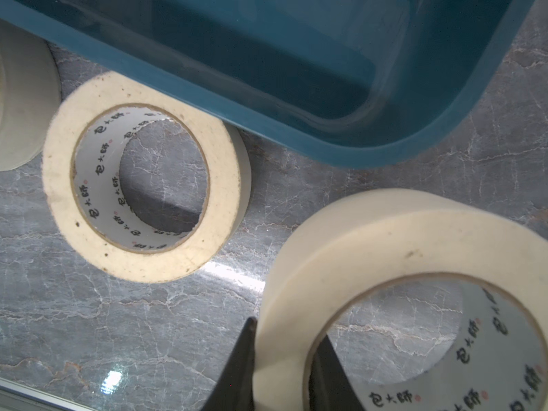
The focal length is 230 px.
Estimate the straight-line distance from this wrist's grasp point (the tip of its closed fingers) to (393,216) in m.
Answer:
0.063

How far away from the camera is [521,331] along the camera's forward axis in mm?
79

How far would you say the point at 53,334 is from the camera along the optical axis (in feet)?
0.636

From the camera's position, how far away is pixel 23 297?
19.0 cm

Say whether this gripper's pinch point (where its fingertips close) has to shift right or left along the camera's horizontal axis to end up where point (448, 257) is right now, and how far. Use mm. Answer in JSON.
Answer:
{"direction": "right", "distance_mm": 47}

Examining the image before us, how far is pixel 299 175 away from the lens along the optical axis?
16.3cm

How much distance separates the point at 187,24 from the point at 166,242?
0.439 feet

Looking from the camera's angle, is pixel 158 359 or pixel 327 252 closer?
pixel 327 252

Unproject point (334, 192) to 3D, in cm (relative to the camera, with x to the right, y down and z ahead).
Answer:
(4.3, -0.9, 16.3)

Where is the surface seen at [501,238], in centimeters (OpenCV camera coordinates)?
(6.3, 0.9, 6.3)

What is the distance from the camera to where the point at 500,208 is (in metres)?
0.159

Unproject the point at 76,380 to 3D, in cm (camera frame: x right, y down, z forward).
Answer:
(-16.3, 13.5, 19.9)

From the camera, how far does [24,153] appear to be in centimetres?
16.3

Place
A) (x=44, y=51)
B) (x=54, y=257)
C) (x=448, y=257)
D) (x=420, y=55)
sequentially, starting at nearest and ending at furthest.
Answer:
(x=448, y=257) → (x=420, y=55) → (x=44, y=51) → (x=54, y=257)

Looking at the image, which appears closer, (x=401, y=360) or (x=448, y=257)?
(x=448, y=257)

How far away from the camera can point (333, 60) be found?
0.486ft

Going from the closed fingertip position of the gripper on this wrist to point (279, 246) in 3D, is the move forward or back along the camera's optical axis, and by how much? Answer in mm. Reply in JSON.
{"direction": "forward", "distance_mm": 75}

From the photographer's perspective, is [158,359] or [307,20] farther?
[158,359]

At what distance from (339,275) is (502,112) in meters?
0.175

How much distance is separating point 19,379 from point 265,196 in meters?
0.252

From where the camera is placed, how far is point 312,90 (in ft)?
0.496

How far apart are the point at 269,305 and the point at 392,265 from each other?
0.039 metres

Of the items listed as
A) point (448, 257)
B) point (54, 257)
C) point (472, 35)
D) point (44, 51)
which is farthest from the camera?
point (54, 257)

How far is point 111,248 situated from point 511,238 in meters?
0.180

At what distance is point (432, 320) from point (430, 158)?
0.370ft

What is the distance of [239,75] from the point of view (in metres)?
0.153

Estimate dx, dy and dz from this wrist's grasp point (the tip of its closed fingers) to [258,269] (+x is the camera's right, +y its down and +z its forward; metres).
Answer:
(-0.014, -0.004, 0.079)
